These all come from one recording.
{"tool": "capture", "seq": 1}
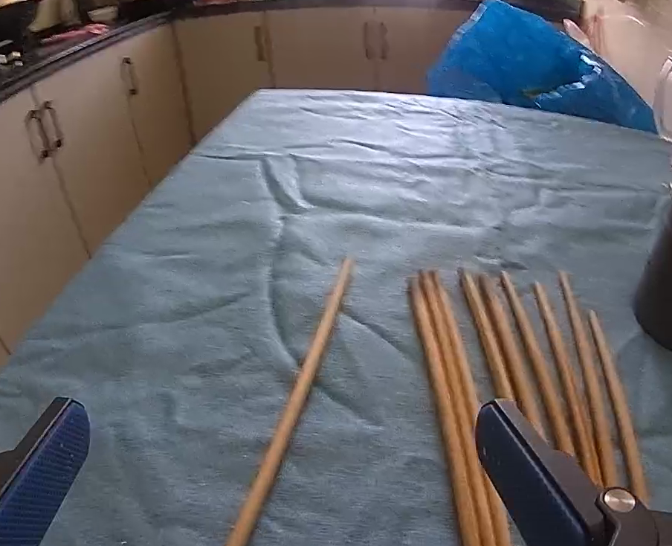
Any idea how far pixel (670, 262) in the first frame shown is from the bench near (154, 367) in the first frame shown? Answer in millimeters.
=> Approximately 320 mm.
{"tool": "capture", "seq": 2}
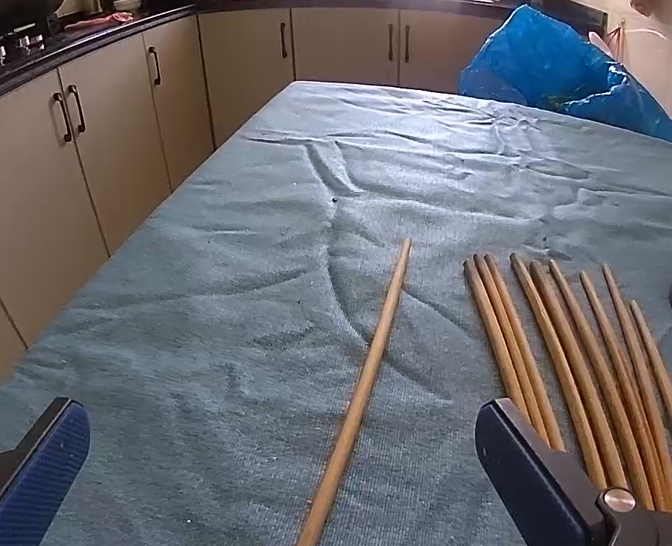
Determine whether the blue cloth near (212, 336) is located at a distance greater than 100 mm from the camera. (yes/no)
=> yes
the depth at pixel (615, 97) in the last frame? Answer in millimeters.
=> I'd say 592 mm.
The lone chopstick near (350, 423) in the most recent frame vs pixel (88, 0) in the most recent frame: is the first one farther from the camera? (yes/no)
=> no
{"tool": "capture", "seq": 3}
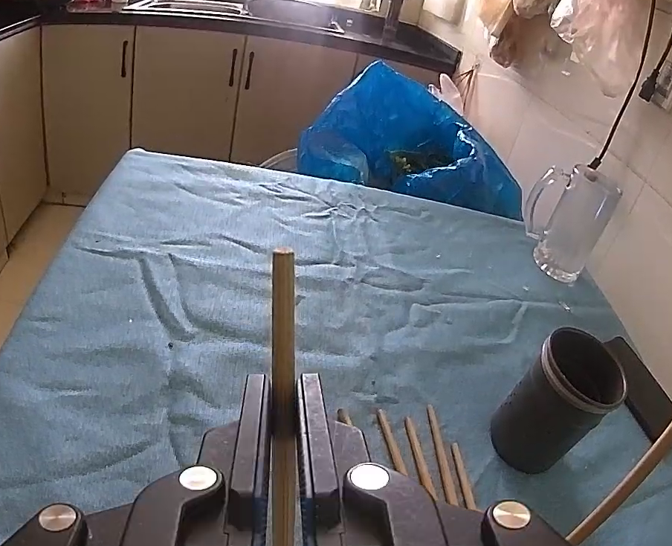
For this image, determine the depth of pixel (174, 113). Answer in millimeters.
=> I'd say 1427 mm.
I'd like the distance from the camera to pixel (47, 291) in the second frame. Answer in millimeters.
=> Pixel (47, 291) in the second frame sits about 945 mm away.
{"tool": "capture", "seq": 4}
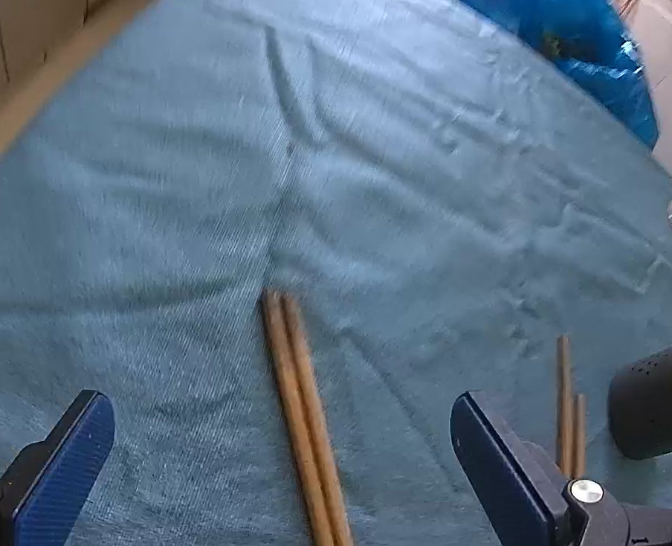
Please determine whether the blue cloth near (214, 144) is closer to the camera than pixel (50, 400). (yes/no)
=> no
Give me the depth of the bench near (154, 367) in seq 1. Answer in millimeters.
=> Approximately 240 mm.
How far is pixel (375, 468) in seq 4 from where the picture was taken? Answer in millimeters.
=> It's 195 mm away.
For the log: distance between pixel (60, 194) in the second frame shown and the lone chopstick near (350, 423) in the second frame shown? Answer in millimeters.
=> Just about 1034 mm.
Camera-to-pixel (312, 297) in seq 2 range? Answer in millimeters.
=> Its depth is about 271 mm.
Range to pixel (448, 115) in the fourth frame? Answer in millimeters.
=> Around 332 mm.
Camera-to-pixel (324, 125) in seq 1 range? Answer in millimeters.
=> Around 514 mm.
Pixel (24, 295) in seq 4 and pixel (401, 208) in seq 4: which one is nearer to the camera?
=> Pixel (24, 295) in seq 4 is closer.
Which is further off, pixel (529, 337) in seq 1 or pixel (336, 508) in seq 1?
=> It would be pixel (529, 337) in seq 1.
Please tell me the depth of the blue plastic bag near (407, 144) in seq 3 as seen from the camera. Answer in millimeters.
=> Maybe 912 mm.
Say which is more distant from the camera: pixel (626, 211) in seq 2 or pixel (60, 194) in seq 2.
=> It's pixel (60, 194) in seq 2.
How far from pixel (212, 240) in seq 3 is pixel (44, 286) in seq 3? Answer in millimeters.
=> Approximately 183 mm.
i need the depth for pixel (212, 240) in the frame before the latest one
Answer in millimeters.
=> Pixel (212, 240) in the frame before the latest one sits about 470 mm away.
